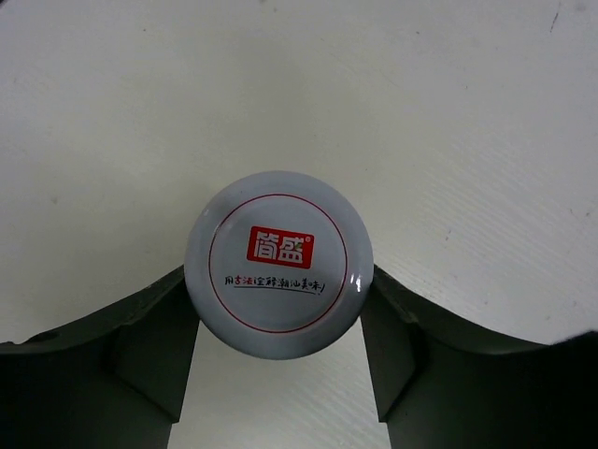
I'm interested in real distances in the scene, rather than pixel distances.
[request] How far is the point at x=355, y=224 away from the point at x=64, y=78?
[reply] About 207 millimeters
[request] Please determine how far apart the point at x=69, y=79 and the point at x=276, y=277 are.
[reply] About 196 millimeters
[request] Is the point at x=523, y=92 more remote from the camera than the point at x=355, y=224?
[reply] Yes
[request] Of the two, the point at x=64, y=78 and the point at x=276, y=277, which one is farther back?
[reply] The point at x=64, y=78
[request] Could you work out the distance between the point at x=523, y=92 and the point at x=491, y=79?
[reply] About 23 millimeters
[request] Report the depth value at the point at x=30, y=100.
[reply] About 215 millimeters
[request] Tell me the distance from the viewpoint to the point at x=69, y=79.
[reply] About 218 millimeters
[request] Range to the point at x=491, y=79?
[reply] About 238 millimeters
